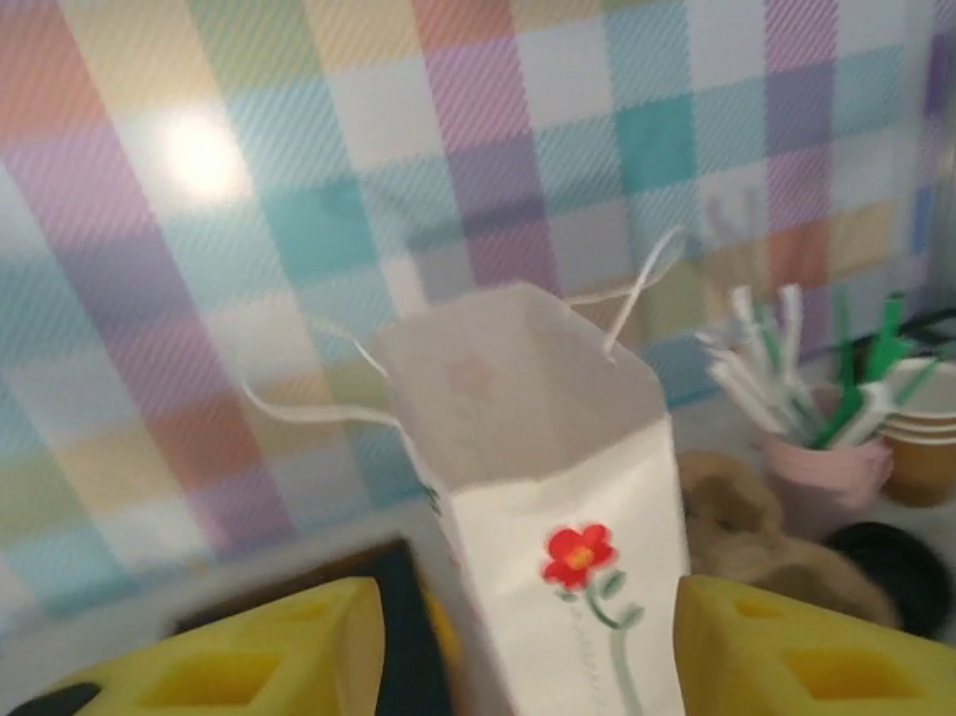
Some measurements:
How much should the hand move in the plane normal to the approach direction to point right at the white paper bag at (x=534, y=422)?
Right by 10 millimetres, down by 197 millimetres.
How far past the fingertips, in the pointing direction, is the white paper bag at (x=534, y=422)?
Roughly 380 millimetres.
